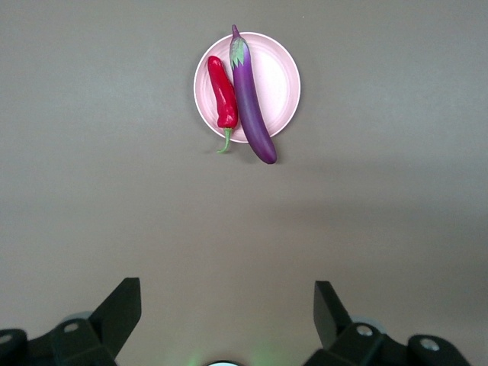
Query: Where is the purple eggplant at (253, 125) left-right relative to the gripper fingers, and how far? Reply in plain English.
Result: Roughly 22 mm right for the purple eggplant.
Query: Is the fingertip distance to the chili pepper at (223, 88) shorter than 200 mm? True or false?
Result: False
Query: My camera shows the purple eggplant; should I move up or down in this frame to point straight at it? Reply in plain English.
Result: Go up.
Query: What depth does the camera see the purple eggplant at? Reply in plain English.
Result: Its depth is about 528 mm.
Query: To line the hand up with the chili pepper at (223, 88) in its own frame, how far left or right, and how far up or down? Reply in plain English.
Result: It's 33 mm left and 208 mm up in the gripper's frame.
